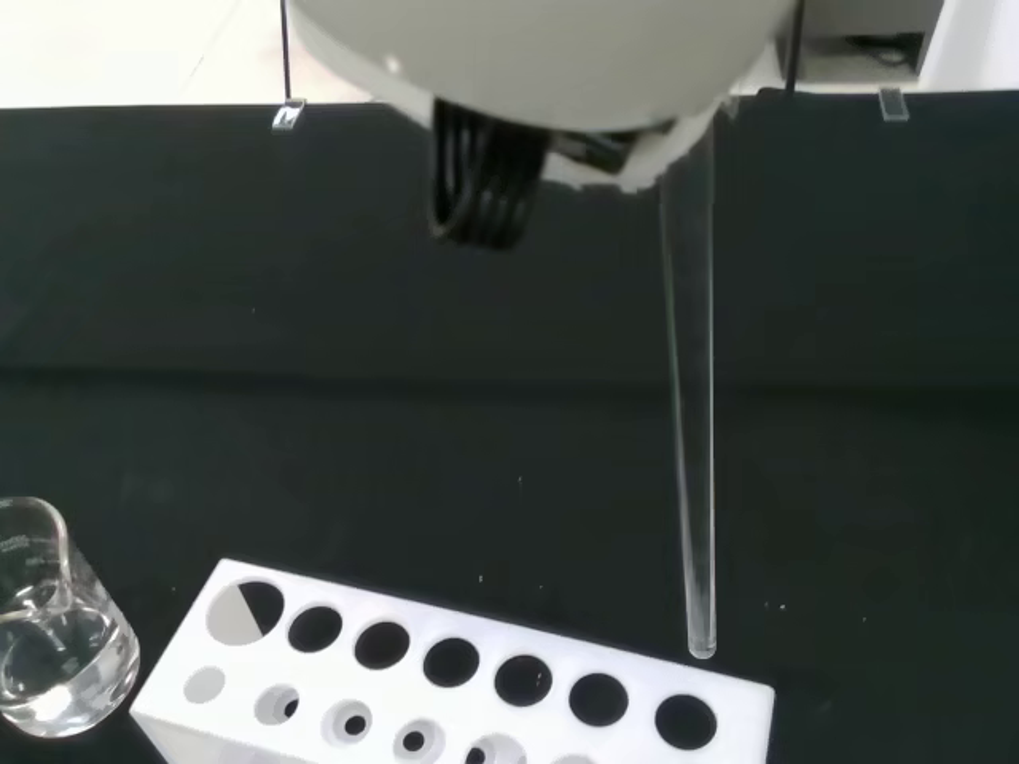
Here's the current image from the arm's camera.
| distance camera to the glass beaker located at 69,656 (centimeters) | 43 |
